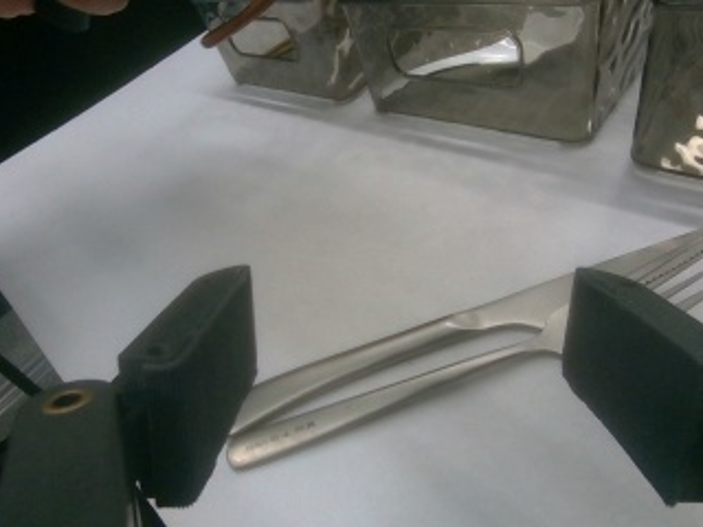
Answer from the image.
### the spot at <23, 321> or the steel knife seen at <517, 306> nearer to camera
the steel knife seen at <517, 306>

### Camera distance of the spot at <449, 150>?
281 mm

### Can you measure the spot at <356, 64> to the steel knife seen at <517, 306>?
229 mm

### How much farther off is the spot at <192, 88> than the spot at <374, 328>?
248 mm

### What depth would a depth sensor at the camera report for the spot at <356, 64>?
344 mm

### What distance is the spot at <126, 301> from the camera at?
279 mm

### Estimate the true distance between the spot at <192, 88> and the spot at <449, 150>.
295 mm

